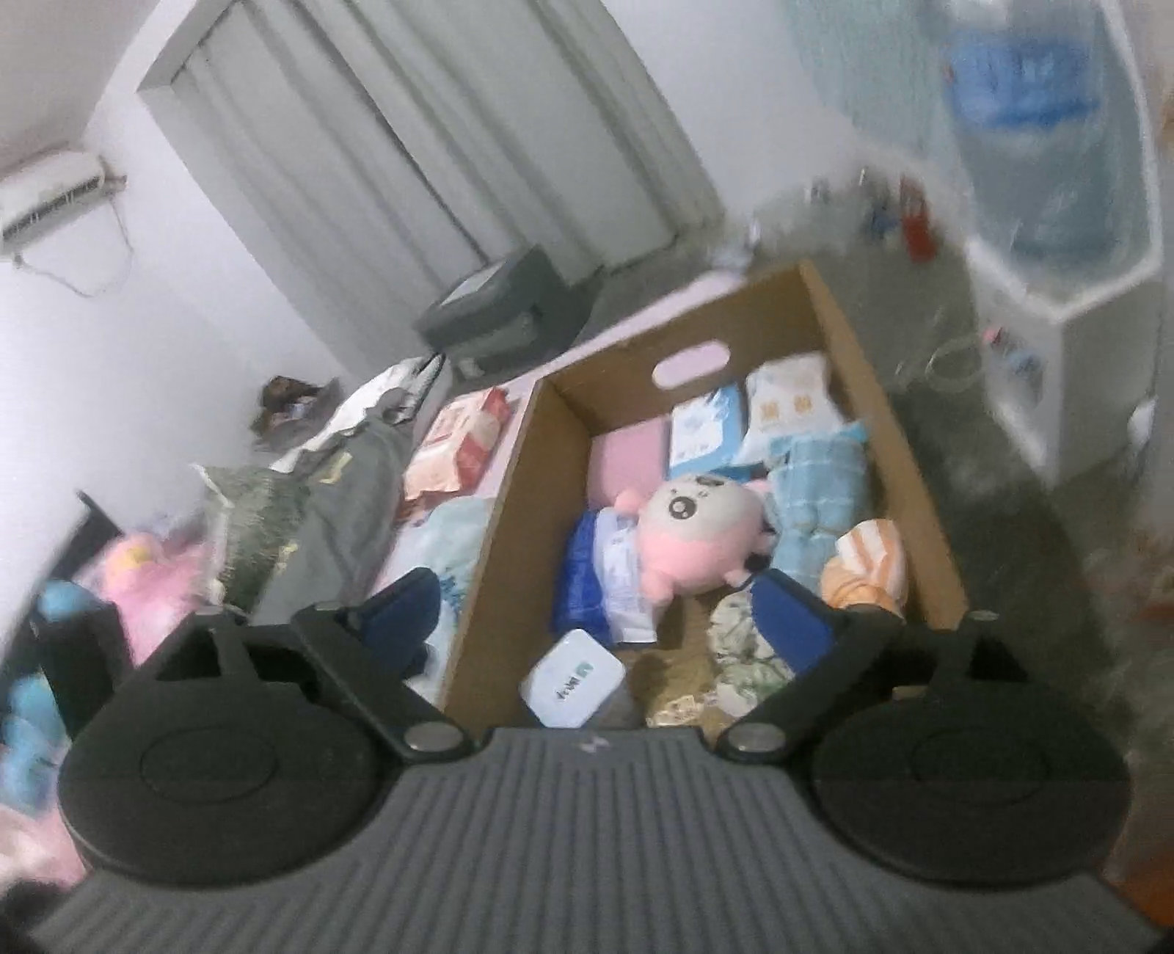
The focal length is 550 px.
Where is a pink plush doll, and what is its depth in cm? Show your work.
Location: (698, 535)
Edge pixels: (638, 550), (763, 517)
Span in pixels = √((763 - 638)² + (550 - 517)²) = 129 px
Actual span ≈ 8.9 cm
Depth = focal length × actual span / span in pixels = 550 × 8.9 / 129 = 37.9 cm
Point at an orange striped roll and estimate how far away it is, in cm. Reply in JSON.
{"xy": [866, 566], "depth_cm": 27.2}
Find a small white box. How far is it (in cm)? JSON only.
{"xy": [573, 680], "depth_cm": 32.4}
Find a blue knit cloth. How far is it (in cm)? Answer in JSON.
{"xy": [822, 484], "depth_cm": 34.2}
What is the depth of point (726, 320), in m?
0.48
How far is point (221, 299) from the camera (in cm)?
244.2
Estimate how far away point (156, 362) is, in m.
2.16
